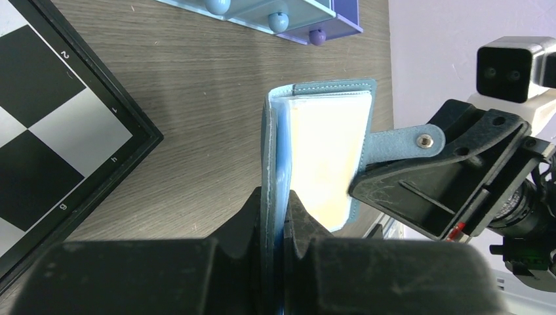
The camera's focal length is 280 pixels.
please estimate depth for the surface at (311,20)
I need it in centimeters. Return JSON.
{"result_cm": 27.4}
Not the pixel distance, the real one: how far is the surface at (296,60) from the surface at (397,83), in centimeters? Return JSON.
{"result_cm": 45.0}
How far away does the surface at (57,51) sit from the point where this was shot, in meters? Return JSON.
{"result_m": 0.142}
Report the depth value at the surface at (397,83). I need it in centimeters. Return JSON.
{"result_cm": 70.5}
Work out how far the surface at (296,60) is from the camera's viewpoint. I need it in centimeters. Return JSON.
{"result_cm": 35.5}
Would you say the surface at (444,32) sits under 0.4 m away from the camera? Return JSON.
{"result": false}
